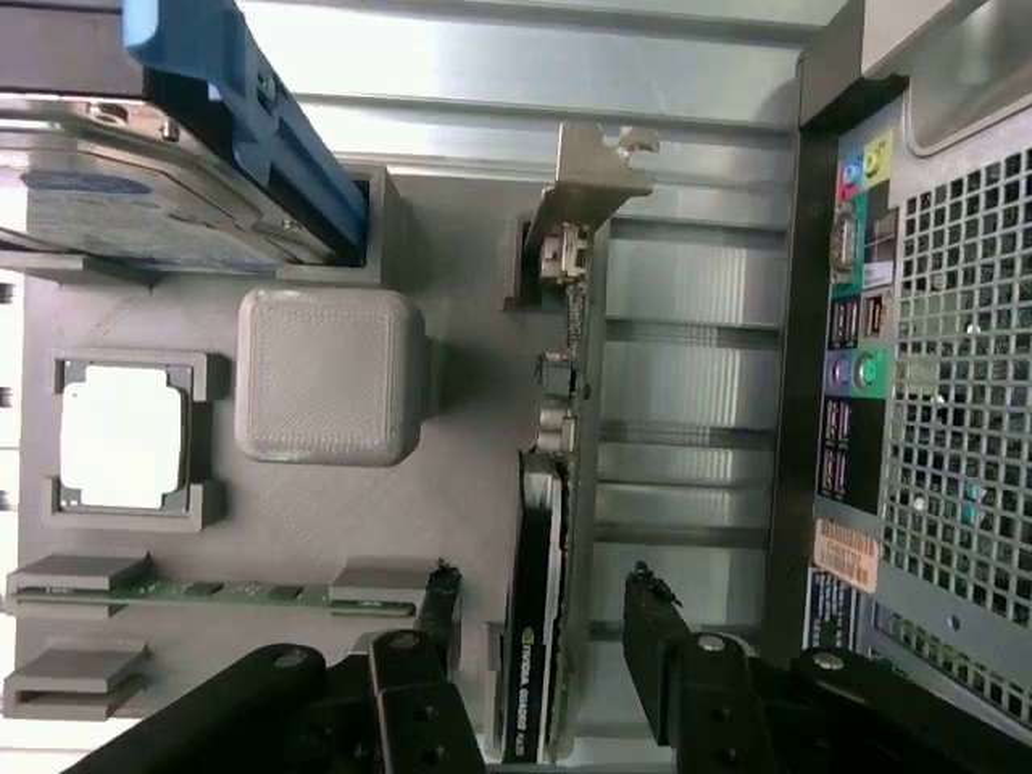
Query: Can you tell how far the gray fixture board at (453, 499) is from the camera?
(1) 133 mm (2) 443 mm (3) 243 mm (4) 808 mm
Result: (3)
